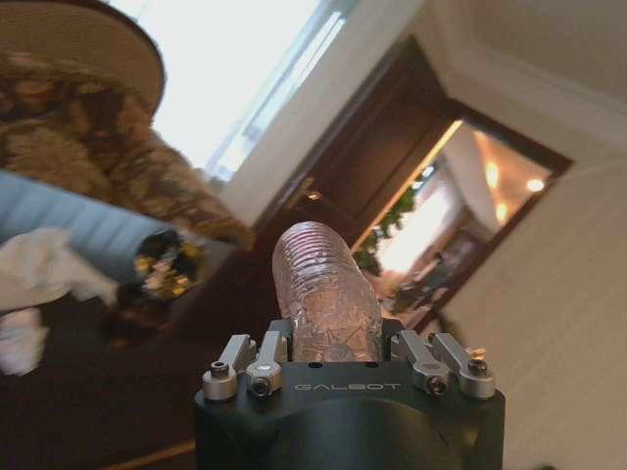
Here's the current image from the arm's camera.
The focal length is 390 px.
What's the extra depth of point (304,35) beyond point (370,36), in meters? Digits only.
0.57
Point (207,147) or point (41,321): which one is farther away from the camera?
point (207,147)
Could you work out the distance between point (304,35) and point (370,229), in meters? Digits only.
1.54
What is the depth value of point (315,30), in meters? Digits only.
2.93
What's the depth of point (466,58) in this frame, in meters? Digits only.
2.75
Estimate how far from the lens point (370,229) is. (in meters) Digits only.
2.88
